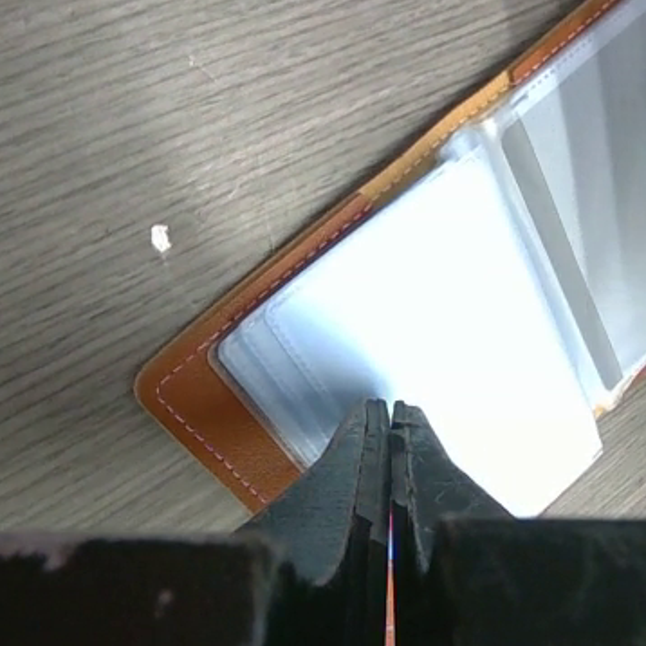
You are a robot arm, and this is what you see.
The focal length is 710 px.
Does the card holder at [242, 390] lie left or right of the jaws? -> left
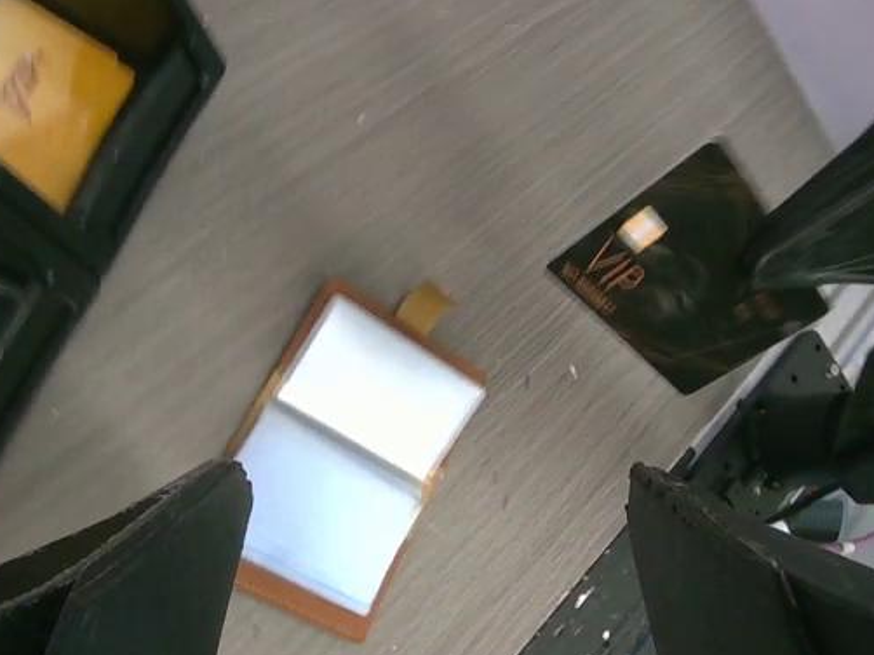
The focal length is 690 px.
Does the card at [655, 272] lie left or right of the jaws? -> right
